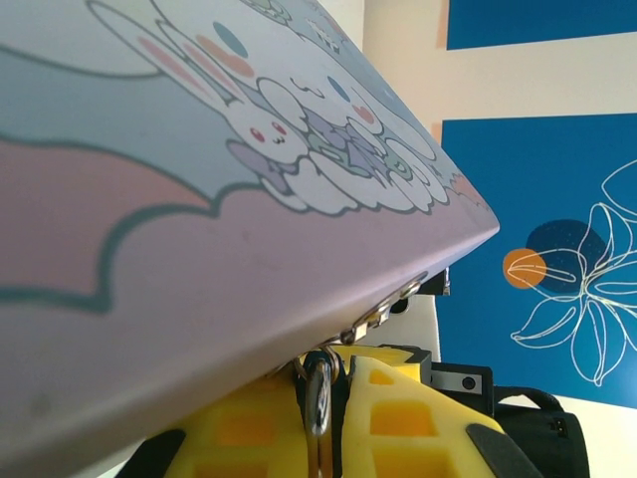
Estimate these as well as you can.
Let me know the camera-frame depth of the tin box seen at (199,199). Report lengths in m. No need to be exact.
0.05m.
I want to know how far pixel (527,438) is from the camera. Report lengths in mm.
220mm.
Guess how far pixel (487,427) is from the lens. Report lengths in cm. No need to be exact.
6cm.
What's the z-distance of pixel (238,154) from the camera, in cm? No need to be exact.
6cm.
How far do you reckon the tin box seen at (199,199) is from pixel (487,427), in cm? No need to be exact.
6cm.
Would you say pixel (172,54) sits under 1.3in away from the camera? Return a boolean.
False
